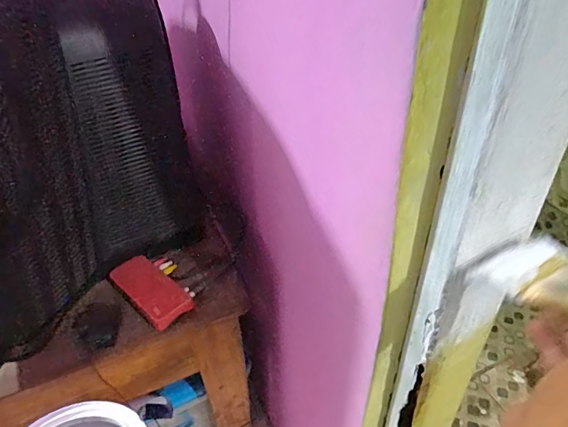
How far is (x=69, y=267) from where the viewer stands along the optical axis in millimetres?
793

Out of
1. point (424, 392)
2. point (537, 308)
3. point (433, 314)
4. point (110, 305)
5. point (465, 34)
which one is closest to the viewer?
point (465, 34)

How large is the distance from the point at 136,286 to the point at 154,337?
0.330 ft

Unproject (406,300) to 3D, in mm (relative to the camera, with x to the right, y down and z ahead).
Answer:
(123, 87, 443)

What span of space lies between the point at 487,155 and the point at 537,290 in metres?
0.107

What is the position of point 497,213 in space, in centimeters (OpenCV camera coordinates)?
(17.3, 0.0, 35.8)

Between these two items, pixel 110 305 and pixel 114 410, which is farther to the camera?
pixel 110 305

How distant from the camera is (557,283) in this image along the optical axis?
324mm

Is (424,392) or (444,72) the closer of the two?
(444,72)

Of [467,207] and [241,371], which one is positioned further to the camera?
[241,371]

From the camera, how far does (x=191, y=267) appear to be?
0.793m

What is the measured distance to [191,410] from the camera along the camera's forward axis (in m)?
0.970

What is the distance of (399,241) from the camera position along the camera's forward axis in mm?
395

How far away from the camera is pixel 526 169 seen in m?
0.337

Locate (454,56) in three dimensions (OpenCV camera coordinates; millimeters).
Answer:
(115, -105, 297)

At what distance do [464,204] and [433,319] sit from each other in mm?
143

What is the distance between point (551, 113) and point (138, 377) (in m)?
0.694

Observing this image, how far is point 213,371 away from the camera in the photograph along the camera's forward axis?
82.4cm

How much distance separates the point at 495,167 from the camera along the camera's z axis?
0.321 m

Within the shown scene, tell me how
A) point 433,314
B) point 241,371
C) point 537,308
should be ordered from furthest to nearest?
point 241,371
point 433,314
point 537,308

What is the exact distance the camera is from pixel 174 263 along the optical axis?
0.781 metres

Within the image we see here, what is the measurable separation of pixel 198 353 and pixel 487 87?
648 mm

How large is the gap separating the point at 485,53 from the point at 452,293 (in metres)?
0.211
